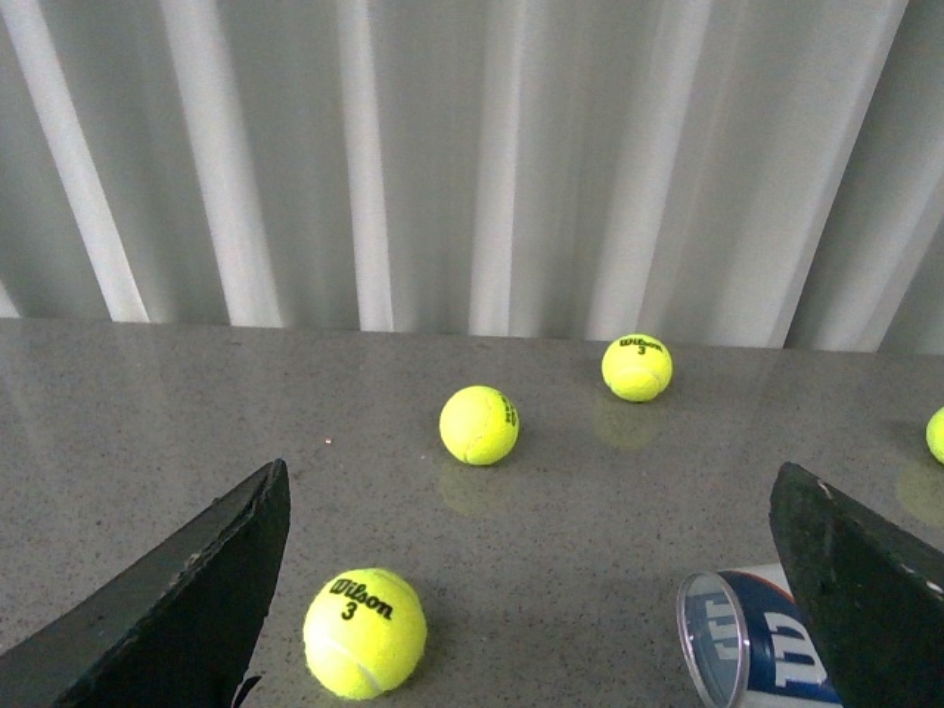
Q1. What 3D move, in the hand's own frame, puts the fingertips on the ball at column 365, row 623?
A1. 2.5 inches to the left, then 7.9 inches down, then 4.7 inches forward

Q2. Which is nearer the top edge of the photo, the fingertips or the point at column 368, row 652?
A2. the fingertips

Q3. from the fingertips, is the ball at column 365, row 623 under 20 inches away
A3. yep

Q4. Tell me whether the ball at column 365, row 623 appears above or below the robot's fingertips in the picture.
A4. below

